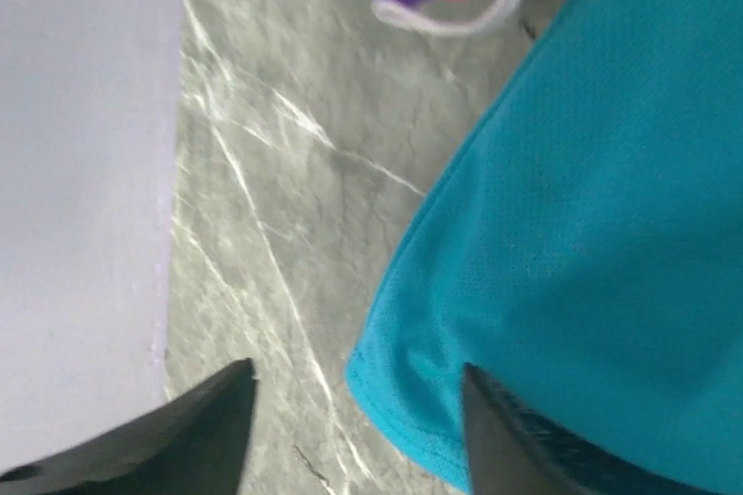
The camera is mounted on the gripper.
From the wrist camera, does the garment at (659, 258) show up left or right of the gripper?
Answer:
right
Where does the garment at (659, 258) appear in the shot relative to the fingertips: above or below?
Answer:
above
